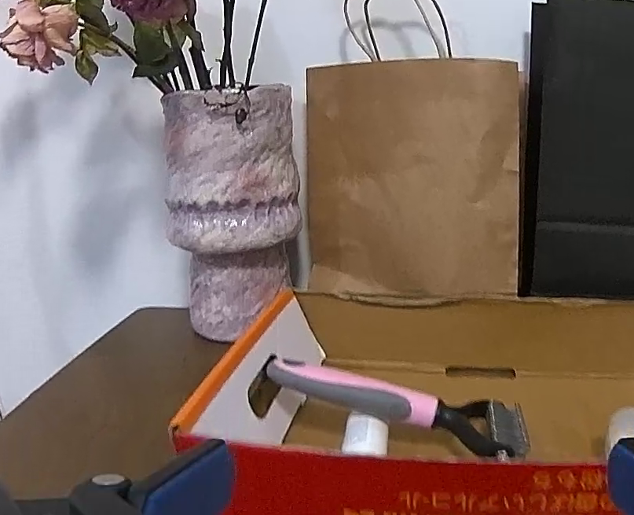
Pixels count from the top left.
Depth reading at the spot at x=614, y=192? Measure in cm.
44.2 centimetres
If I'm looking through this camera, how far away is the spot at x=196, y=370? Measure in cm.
50.9 centimetres
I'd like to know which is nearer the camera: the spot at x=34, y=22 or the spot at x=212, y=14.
The spot at x=34, y=22
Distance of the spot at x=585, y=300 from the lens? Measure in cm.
43.5 centimetres
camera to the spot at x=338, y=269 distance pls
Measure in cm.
57.7 centimetres
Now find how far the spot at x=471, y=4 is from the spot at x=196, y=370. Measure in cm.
43.4 centimetres
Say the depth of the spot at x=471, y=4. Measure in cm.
53.0 centimetres
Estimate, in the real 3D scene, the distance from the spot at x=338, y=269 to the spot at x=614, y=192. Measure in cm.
27.1 centimetres
